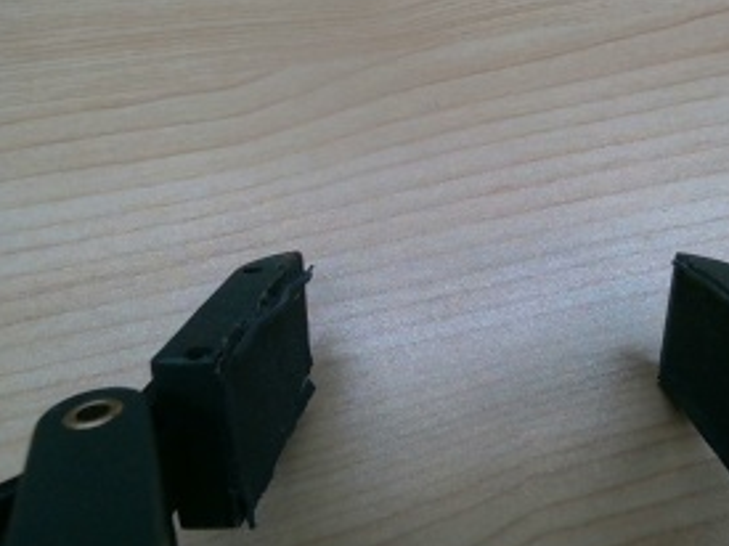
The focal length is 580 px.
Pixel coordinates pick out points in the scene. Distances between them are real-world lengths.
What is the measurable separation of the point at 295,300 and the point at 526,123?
0.258ft

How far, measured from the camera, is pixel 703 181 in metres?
0.121

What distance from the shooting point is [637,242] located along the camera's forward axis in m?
0.116

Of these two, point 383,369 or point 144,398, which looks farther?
point 383,369

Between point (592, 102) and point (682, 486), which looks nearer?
point (682, 486)

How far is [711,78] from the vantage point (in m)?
0.135

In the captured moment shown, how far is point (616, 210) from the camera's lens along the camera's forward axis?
120 millimetres

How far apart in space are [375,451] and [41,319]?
72 mm

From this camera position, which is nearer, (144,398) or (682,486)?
(144,398)

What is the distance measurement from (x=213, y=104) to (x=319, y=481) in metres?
0.094

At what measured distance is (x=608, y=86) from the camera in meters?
0.137

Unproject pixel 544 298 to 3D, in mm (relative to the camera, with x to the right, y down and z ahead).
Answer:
(36, 5, 113)

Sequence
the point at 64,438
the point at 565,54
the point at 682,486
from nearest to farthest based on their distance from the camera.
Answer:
the point at 64,438, the point at 682,486, the point at 565,54

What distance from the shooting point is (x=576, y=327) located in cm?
10.9

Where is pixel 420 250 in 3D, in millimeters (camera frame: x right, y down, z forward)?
(12, -5, 121)

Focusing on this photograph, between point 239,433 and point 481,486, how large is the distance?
0.048m

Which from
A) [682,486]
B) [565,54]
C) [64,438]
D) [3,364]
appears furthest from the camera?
[565,54]

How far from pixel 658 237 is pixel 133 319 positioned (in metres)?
0.109

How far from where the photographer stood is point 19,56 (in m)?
0.160

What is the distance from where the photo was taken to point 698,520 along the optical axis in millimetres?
91

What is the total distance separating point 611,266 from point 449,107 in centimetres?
5.5

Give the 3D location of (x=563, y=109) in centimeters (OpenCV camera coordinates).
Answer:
(4.8, -4.0, 13.5)

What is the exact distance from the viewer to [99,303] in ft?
0.403
